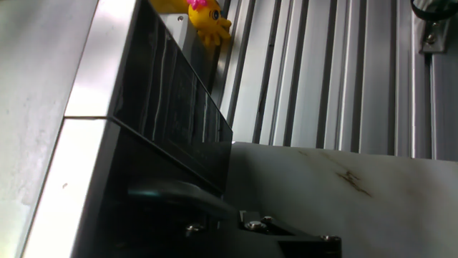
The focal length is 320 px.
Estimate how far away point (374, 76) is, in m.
0.416
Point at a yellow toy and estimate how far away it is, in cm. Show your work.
Pixel: (212, 25)
Opposite edges: (197, 29), (221, 14)
Apparent size = sqrt((221 - 197)^2 + (29 - 14)^2) = 28 px
True size: about 3.9 cm
Distance from the camera = focal length * true size / apparent size = 320 * 3.9 / 28 = 44.6 cm
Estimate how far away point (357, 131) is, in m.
0.395
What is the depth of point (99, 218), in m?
0.153
